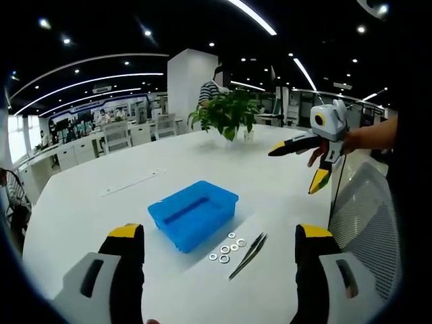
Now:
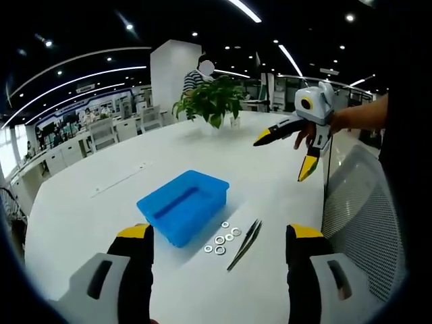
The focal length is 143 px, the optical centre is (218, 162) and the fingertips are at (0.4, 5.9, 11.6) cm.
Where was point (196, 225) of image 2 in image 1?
[203, 233]
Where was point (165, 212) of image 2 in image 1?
[175, 219]
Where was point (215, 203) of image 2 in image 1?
[224, 214]
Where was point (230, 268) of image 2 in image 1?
[232, 277]
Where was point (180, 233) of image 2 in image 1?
[187, 240]
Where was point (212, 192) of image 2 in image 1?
[221, 203]
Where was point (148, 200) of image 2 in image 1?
[159, 206]
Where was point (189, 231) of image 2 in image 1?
[196, 239]
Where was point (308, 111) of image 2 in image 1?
[321, 127]
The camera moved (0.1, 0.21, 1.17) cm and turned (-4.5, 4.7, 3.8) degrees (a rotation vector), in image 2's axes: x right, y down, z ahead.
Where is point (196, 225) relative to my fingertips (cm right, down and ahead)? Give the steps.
In image 1: (203, 233)
Lens distortion: small
Without the rotation = (203, 233) rotated by (4.5, -4.7, -3.8) degrees = (196, 221)
Disparity in y = 221 - 225 = -4 px, too small to triangulate
Depth by eye ≈ 23.6 cm
Right of the camera ≈ -4.1 cm
Down from the camera ≈ 11.3 cm
From the fingertips = (right, down, depth) - fingertips = (-4.1, 11.3, 23.6) - (0.4, 5.9, 11.6) = (-4.5, 5.4, 12.0) cm
If I closed now, would that point be between the fingertips? no
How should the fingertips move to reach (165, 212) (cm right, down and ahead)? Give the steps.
In image 1: (175, 219)
Lens distortion: small
Without the rotation = (175, 219) rotated by (4.5, -4.7, -3.8) degrees = (167, 211)
Disparity in x = 167 - 165 = 2 px, too small to triangulate
Depth by eye ≈ 28.8 cm
Right of the camera ≈ -11.8 cm
Down from the camera ≈ 11.2 cm
From the fingertips = (right, down, depth) - fingertips = (-11.8, 11.2, 28.8) - (0.4, 5.9, 11.6) = (-12.2, 5.3, 17.2) cm
If I closed now, would that point be between the fingertips? no
